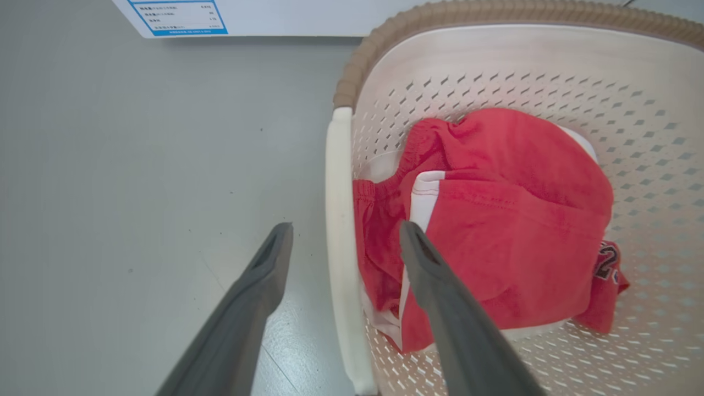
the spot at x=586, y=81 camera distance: 7.6 inches
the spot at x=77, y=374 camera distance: 8.9 inches
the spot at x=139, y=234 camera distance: 9.9 inches
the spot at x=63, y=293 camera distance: 9.2 inches
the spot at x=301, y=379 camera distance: 9.6 inches
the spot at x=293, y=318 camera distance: 9.9 inches
